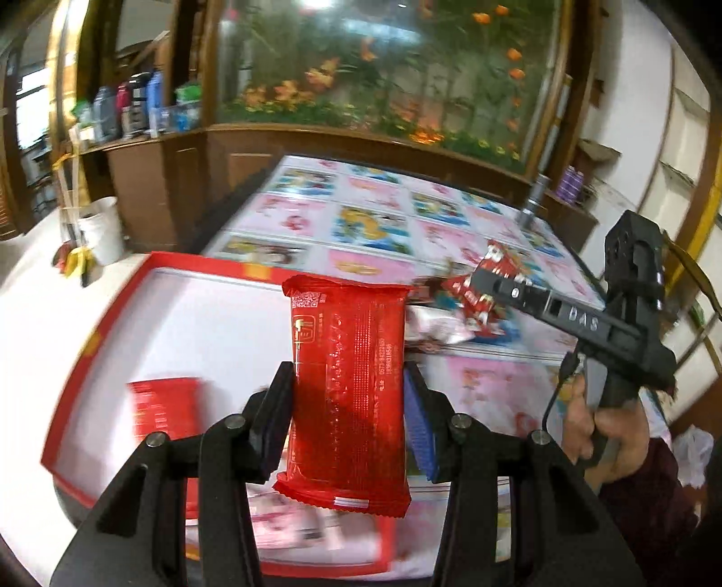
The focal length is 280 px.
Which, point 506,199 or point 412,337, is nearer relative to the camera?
point 412,337

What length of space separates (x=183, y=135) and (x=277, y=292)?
1.317 meters

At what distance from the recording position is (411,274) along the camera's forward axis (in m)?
0.363

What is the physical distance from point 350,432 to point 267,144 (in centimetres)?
139.0

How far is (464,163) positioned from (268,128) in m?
0.990

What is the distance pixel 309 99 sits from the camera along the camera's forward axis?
3.564 ft

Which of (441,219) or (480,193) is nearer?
(441,219)

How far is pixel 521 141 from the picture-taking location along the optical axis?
1.181 m

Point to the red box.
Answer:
[90,375]

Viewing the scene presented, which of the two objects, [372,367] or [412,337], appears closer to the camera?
[372,367]

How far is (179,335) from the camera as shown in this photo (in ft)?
0.727

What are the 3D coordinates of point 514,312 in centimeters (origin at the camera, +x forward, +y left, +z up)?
(34.0, -23.3, -2.3)

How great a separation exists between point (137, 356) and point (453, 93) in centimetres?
158.3

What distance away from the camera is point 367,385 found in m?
0.105

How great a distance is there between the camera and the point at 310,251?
0.368 meters

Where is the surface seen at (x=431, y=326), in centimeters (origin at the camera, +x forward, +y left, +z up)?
(26.9, -8.4, -3.1)

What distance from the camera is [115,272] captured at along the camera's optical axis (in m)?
1.257

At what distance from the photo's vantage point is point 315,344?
4.50 inches
